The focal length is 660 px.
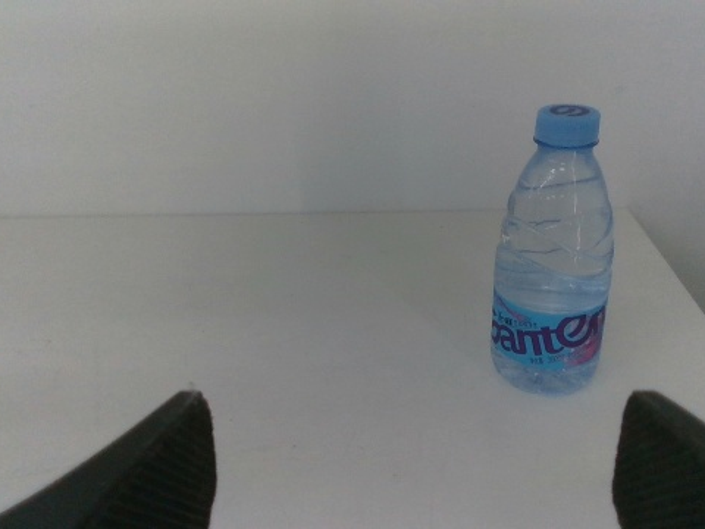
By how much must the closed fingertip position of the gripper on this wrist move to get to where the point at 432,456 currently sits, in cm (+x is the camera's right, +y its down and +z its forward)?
(3.2, 7.0, 23.7)

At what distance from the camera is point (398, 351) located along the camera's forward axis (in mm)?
442

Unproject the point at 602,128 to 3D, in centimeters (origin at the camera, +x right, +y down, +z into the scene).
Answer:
(22.6, -12.3, 59.7)

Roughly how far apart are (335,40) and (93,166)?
0.848 ft

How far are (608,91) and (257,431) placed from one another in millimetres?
423

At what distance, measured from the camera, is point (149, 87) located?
1.955 ft

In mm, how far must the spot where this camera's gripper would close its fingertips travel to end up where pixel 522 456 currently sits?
258

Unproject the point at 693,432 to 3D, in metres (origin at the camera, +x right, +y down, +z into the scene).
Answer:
(0.050, 0.025, 0.096)

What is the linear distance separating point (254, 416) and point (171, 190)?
322 mm

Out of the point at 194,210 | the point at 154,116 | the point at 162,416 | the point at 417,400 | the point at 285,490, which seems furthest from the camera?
the point at 194,210

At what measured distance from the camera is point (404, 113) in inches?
23.52

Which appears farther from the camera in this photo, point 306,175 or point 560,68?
point 306,175

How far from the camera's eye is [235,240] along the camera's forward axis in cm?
60.4

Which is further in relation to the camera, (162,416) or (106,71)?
(106,71)

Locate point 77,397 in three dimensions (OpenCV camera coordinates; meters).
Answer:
(-0.168, 0.081, 0.411)

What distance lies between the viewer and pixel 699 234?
64.1 centimetres

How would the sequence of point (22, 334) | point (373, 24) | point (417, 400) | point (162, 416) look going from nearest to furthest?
point (162, 416)
point (417, 400)
point (22, 334)
point (373, 24)

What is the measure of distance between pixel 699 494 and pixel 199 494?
0.076m

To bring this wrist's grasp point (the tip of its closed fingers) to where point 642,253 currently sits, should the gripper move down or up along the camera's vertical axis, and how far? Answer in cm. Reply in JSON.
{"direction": "up", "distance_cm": 4.2}

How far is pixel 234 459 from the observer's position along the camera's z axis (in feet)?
1.179

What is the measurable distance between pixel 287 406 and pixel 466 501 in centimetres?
12.3

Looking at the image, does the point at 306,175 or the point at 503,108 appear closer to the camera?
the point at 503,108

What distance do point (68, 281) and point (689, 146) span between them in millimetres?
553

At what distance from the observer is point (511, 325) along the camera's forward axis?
1.253 feet

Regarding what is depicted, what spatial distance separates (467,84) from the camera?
0.583 metres

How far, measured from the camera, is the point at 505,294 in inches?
15.03

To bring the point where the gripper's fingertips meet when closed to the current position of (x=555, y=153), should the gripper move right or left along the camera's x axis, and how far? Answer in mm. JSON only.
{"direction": "right", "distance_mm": 96}
